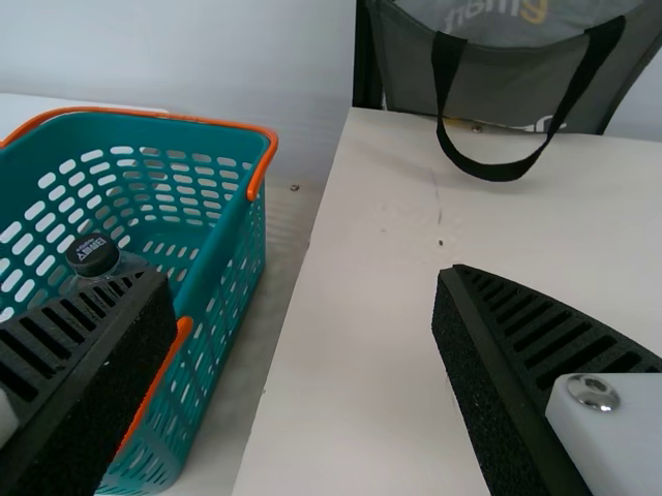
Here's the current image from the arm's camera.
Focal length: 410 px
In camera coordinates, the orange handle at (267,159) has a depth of 14.9 inches.
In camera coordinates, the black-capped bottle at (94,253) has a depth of 13.9 inches.
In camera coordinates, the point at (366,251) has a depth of 15.4 inches.
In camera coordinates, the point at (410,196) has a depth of 17.3 inches.
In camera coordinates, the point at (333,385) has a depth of 12.1 inches.
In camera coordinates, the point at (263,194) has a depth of 17.4 inches.
